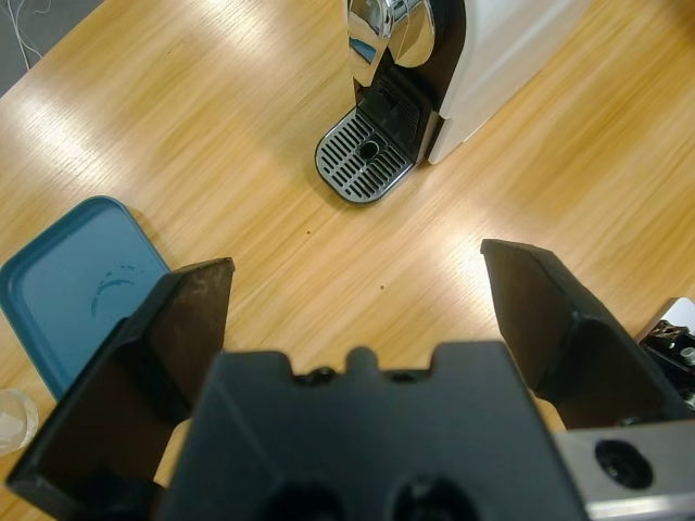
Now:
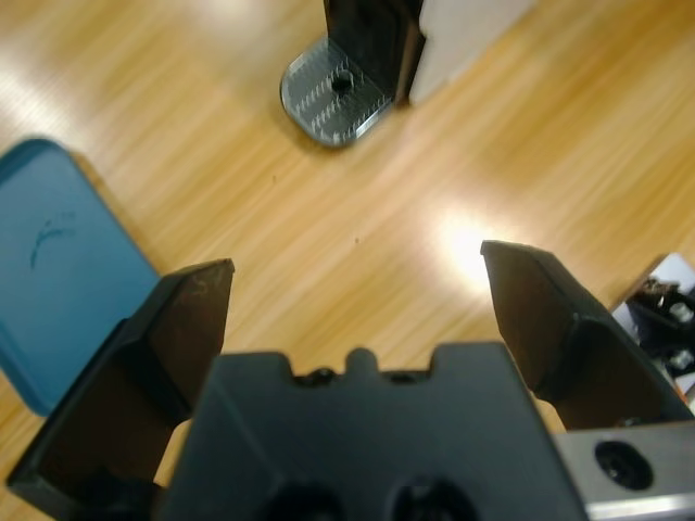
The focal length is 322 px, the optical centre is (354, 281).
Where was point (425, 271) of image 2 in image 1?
[446, 314]
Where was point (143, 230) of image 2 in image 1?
hidden
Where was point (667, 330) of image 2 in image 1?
[678, 372]
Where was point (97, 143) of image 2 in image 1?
[153, 203]
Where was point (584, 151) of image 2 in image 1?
[593, 202]
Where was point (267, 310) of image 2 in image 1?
[301, 351]
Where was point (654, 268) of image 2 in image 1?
[664, 312]
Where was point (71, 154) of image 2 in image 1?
[130, 212]
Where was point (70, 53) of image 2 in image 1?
[128, 123]
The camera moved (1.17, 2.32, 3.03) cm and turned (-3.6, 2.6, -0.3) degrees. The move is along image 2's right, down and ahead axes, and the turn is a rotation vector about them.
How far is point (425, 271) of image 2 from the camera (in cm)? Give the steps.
Match in image 1: (446, 314)
Lens distortion: small
With the camera's turn undone = (446, 314) rotated by (3.6, -2.6, 0.3) degrees = (430, 294)
Parallax in y = 294 − 271 = 23 px
Pixels from centre = 294 − 281 = 13 px
Depth = (focal length × move down − pixels from centre × move ahead) / parallax = (322 × 2.32 − 13 × 3.03) / 23 = (747.04 − 39.39) / 23 = 707.65 / 23 = 30.8 cm
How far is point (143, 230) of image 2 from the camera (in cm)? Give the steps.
Match in image 1: hidden, so can't triangulate
Depth by eye ≈ 30.1 cm
